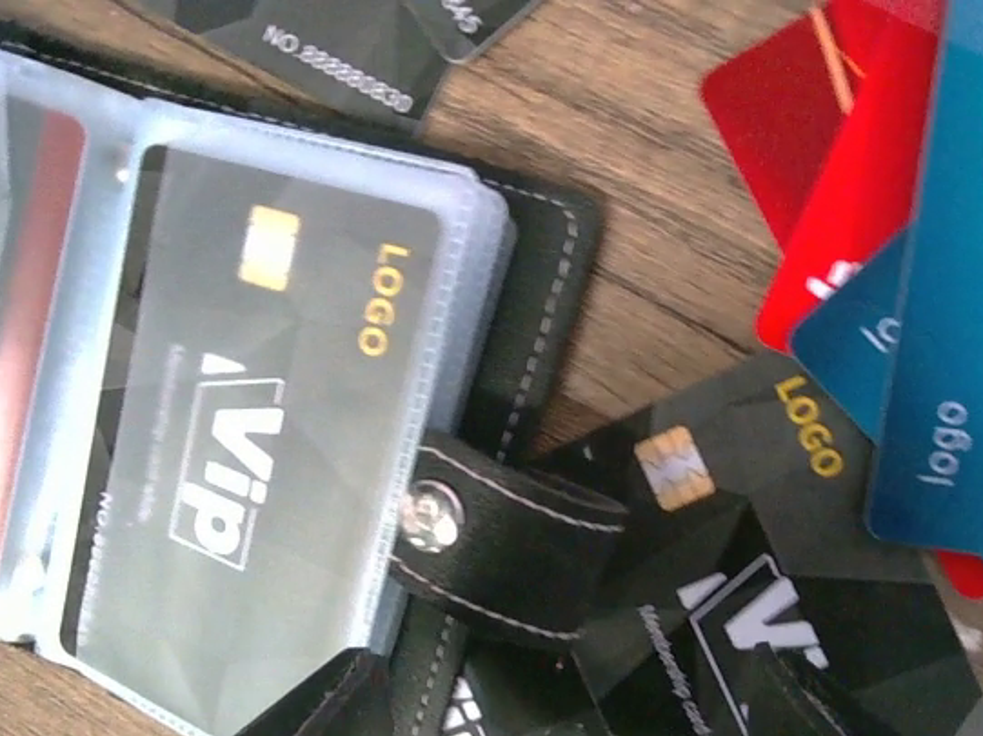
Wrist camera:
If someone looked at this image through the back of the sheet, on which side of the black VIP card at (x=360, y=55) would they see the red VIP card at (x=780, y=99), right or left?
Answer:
left
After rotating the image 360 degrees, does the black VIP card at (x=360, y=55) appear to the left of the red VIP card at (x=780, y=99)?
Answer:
yes
